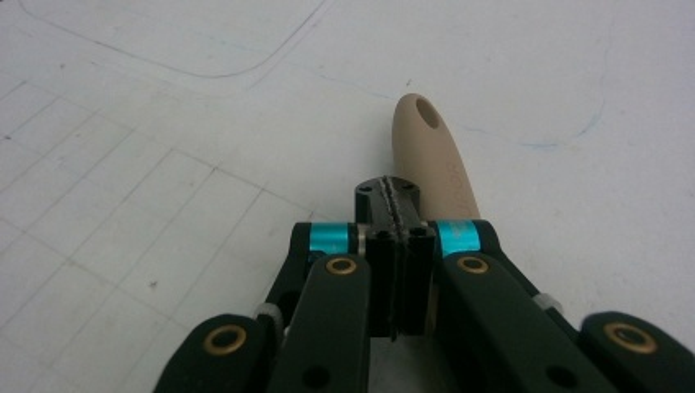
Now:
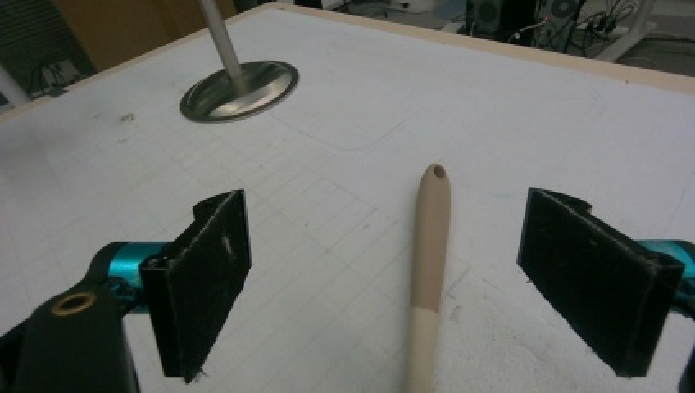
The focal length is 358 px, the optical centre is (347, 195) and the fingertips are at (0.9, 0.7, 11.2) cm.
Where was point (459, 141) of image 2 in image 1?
[431, 43]
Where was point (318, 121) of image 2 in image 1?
[140, 19]
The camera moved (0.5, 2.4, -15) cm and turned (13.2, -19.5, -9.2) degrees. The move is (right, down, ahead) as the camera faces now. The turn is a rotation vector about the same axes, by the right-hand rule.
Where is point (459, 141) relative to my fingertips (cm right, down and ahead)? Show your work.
In image 1: (431, 43)
Lens distortion: small
Corrected for the turn = (431, 43) rotated by (-13.2, 19.5, 9.2) degrees = (585, 144)
Shift in x = 585 - 459 = 126 px
Pixels from centre = 585 - 347 = 238 px
Depth = (focal length · move right - pixels from centre · move ahead) / shift = (358 · 0.5 - 238 · (-15)) / 126 = (179 - (-3570)) / 126 = 3749 / 126 = 29.8 cm
Right of the camera = (x - centre x) · depth / focal length = (459 - 347) · 29.8 / 358 = 9.3 cm
Down from the camera = (y - centre y) · depth / focal length = (141 - 195) · 29.8 / 358 = -4.5 cm
Offset = (right, down, depth) - fingertips = (9.3, -4.5, 29.8) - (0.9, 0.7, 11.2) = (8.4, -5.2, 18.6) cm
Between the fingers? no
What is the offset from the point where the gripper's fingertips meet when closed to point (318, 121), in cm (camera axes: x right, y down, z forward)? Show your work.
In image 1: (140, 19)
Lens distortion: small
Corrected for the turn = (140, 19) rotated by (-13.2, 19.5, 9.2) degrees = (308, 109)
Shift in y = 109 - 121 = -12 px
Pixels from centre = 109 - 195 = -86 px
Depth = (focal length · move down - pixels from centre · move ahead) / shift = (358 · 2.4 - (-86) · (-15)) / (-12) = (859.2 - 1290) / (-12) = -430.8 / (-12) = 35.9 cm
Right of the camera = (x - centre x) · depth / focal length = (318 - 347) · 35.9 / 358 = -2.9 cm
Down from the camera = (y - centre y) · depth / focal length = (121 - 195) · 35.9 / 358 = -7.4 cm
Offset = (right, down, depth) - fingertips = (-2.9, -7.4, 35.9) - (0.9, 0.7, 11.2) = (-3.8, -8.1, 24.7) cm
Between the fingers? no
